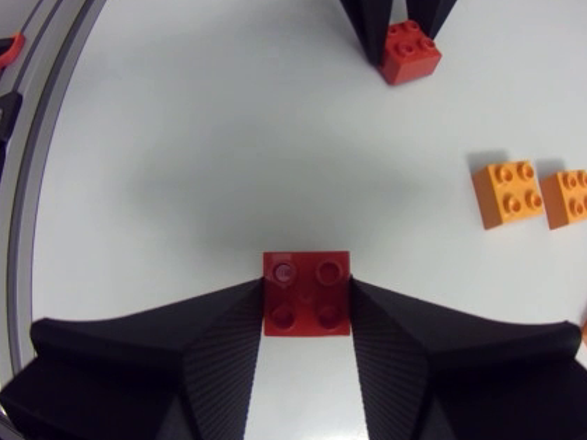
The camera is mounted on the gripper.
[request] depth of the spot at column 580, row 254
Use m.
[reply] 0.142
[request] how far behind the spot at column 345, row 332, depth-wise, is the spot at column 436, row 79? Use m.
[reply] 0.060
[request] Who is nearer to the camera, the red brick located at column 306, row 293 or the spot at column 371, row 37?
[reply] red brick located at column 306, row 293
[request] Estimate, in the real 3D scene, the distance from the red brick located at column 306, row 293 to the spot at column 580, row 254. Use m.
[reply] 0.180
[request] Estimate the distance that separates the spot at column 535, row 187 and the spot at column 272, row 111. Use m.
[reply] 0.151
[request] How far away from the viewer does the spot at column 272, row 111 sit? Use m.
[reply] 0.169
